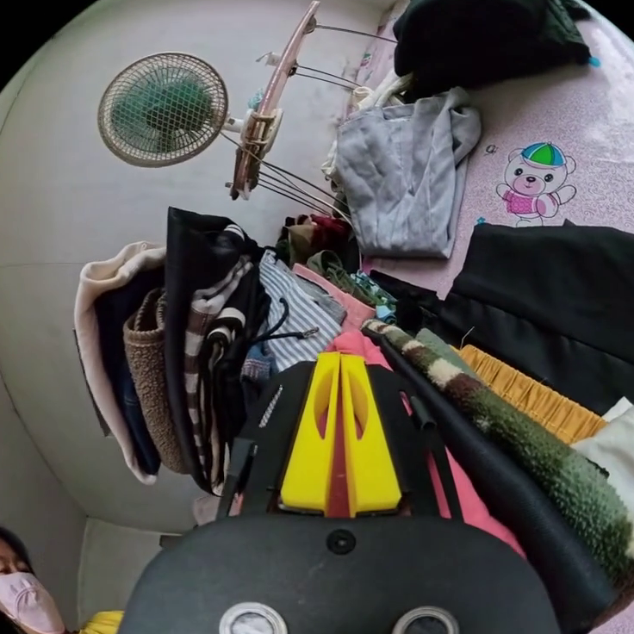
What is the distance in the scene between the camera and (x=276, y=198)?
1.048m

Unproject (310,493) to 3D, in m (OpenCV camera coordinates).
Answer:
(-0.003, 0.047, 0.054)

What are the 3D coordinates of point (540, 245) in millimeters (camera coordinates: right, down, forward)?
(198, -74, 158)

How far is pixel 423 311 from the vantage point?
33.1 centimetres

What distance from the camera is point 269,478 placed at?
0.189 feet

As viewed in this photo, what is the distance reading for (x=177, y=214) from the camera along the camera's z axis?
212mm

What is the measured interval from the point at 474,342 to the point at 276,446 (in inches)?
9.15

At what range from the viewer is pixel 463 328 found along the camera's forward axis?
23.7 centimetres

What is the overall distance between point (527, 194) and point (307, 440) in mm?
347

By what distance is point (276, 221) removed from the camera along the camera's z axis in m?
1.085

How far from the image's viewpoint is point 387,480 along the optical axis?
0.056 metres

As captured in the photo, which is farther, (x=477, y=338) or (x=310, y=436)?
(x=477, y=338)

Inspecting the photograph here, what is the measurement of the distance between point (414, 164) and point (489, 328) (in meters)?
0.328

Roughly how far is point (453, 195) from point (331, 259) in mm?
264

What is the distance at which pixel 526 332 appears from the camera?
165mm

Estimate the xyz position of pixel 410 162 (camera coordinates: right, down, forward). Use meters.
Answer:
(0.161, -0.286, 0.377)

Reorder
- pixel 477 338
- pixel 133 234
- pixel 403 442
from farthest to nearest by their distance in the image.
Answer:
1. pixel 133 234
2. pixel 477 338
3. pixel 403 442

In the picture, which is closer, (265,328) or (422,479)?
(422,479)

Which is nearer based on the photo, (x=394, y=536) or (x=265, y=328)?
(x=394, y=536)

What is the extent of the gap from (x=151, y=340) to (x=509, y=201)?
18.12 inches

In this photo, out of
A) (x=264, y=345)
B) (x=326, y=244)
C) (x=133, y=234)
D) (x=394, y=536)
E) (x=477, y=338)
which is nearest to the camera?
(x=394, y=536)

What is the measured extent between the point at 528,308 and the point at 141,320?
406 millimetres

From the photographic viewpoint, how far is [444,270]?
33.1 centimetres
